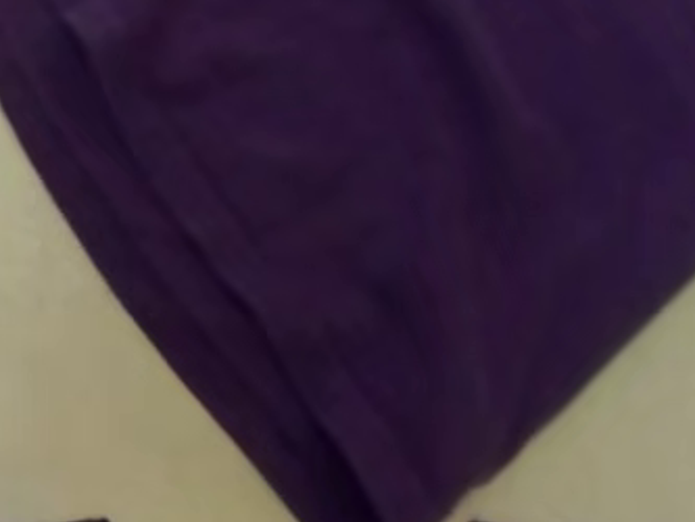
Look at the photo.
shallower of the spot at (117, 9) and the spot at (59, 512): the spot at (59, 512)
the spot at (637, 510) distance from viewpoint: 25.9 cm
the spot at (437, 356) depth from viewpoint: 24.3 cm
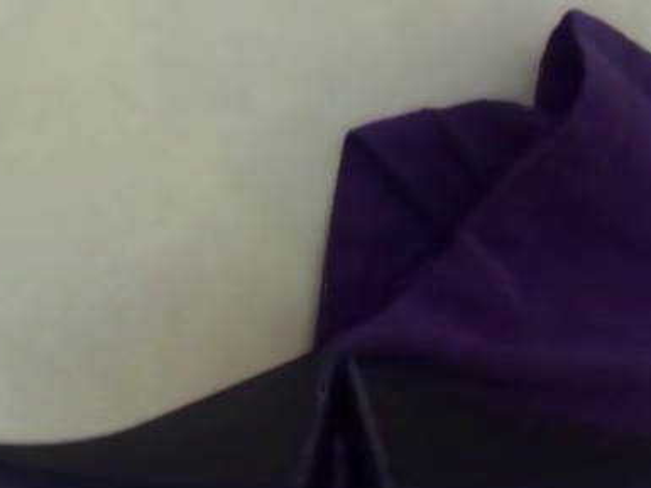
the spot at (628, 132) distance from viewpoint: 13.5 cm
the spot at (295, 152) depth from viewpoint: 13.7 cm
